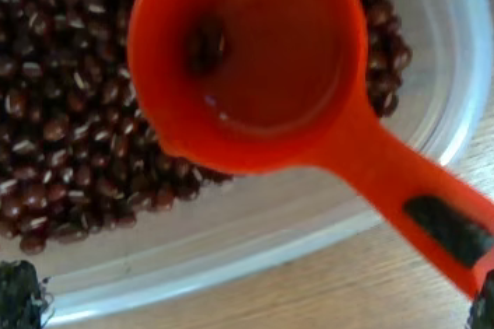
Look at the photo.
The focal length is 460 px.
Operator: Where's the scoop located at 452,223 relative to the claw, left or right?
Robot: Right, judging by the image.
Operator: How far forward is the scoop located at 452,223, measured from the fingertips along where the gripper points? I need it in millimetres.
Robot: The scoop located at 452,223: 7 mm.
